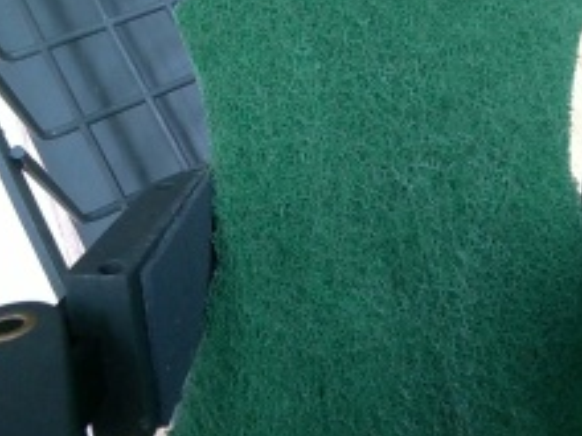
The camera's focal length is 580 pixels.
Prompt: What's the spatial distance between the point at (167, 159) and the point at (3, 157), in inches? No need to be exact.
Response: Close to 3in.

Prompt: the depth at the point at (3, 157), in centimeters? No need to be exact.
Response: Its depth is about 11cm.

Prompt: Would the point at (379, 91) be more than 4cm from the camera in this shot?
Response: yes

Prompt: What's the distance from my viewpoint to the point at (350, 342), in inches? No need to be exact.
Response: Close to 3in.

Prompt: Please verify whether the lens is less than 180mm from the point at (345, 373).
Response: yes

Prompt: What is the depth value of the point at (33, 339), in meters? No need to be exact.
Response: It's 0.07m away.

